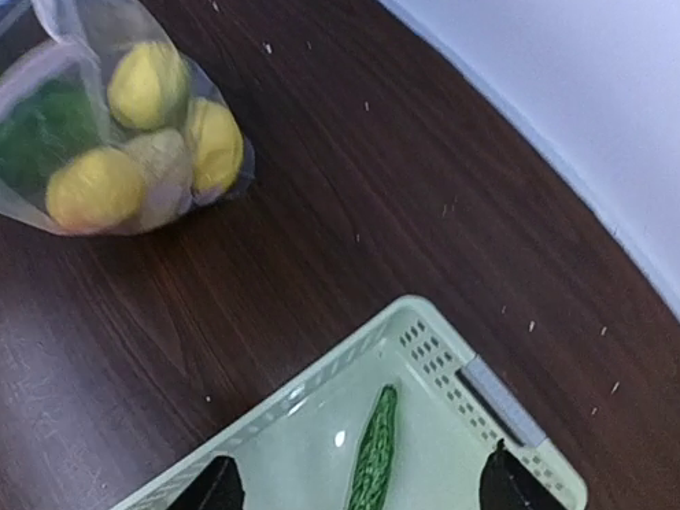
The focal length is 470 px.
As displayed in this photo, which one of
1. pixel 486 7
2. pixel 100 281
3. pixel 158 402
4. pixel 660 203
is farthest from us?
pixel 486 7

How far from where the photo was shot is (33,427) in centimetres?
32.1

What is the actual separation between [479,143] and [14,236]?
492mm

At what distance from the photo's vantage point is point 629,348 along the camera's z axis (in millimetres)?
407

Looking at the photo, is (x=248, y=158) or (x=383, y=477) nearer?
(x=383, y=477)

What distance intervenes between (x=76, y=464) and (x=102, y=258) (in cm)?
18.3

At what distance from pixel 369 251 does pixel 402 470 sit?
0.19 m

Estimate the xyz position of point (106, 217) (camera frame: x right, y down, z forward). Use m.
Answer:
(-0.148, -0.022, 0.269)

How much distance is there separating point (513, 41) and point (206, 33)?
361 millimetres

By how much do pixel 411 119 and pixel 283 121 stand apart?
137 mm

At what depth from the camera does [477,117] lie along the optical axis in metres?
0.49

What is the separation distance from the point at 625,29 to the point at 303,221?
35.7cm

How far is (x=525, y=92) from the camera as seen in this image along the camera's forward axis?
19.21 inches

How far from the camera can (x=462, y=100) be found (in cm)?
50.0

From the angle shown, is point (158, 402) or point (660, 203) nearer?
point (158, 402)

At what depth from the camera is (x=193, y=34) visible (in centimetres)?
49.7

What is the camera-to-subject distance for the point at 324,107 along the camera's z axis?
0.47 meters

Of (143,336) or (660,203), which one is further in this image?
(660,203)

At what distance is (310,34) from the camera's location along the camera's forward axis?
514mm

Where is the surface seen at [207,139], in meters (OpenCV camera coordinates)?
(-0.107, -0.092, 0.357)

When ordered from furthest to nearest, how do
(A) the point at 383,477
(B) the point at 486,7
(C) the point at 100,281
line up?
(B) the point at 486,7 → (C) the point at 100,281 → (A) the point at 383,477

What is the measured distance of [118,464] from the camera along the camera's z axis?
0.32 metres

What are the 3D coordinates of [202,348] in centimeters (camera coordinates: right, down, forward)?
(-11.3, 7.8, 36.7)
